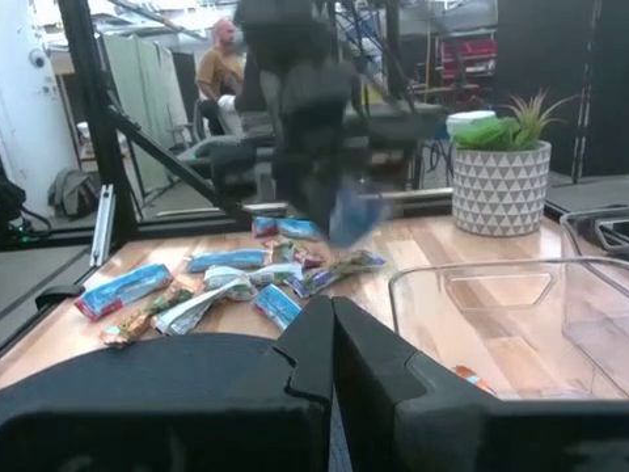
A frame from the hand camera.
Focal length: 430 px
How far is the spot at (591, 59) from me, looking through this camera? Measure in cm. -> 357.7 cm
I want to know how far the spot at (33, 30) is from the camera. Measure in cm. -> 338.3 cm
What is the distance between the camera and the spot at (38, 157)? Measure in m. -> 3.524 m
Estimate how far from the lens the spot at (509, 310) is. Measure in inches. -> 17.7 in
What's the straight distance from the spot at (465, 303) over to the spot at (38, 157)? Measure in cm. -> 404.8 cm
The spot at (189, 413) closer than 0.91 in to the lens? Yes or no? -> no
